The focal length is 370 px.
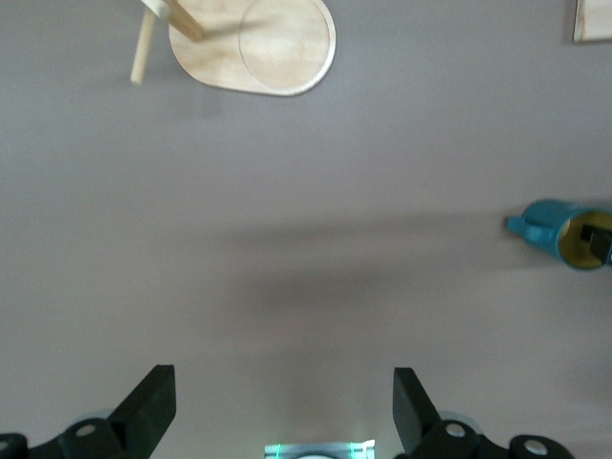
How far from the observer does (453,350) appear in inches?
23.35

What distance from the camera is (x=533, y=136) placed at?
0.510 metres

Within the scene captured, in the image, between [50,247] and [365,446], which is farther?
[365,446]

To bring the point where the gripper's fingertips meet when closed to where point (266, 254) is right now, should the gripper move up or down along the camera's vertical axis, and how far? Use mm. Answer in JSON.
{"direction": "up", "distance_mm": 30}

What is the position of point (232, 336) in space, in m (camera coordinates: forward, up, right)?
(0.593, -0.164, -0.122)

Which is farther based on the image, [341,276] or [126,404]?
[341,276]

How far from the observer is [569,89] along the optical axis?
1.621 ft

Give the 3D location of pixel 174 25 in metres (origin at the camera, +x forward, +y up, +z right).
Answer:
(0.418, 0.237, -0.153)

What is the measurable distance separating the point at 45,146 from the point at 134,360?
35.6 centimetres

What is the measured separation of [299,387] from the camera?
61.5cm

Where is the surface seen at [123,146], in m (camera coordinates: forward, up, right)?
(0.523, 0.123, -0.263)

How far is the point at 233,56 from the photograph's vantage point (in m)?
0.487

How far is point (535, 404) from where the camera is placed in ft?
2.020

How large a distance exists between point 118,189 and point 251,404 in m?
0.408

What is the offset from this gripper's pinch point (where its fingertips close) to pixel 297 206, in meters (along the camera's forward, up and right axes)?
(0.376, 0.102, -0.006)

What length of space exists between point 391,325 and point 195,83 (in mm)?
458

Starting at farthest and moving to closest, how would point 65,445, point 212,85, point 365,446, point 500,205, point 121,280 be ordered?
point 365,446 → point 121,280 → point 500,205 → point 212,85 → point 65,445

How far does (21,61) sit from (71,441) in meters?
0.589

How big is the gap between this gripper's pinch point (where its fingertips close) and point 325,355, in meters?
0.457

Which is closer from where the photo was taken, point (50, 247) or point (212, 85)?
point (212, 85)

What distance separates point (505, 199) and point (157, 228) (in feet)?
1.679

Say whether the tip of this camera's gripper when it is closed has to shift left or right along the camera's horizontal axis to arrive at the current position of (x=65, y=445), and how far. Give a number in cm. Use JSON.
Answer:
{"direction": "left", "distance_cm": 5.4}

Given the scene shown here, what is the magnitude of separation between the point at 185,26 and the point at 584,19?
0.492 metres

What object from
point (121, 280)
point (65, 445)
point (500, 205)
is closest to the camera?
point (65, 445)

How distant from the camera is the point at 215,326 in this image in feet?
1.934

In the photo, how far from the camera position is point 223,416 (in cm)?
63.2

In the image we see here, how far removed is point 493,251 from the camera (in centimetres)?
55.2
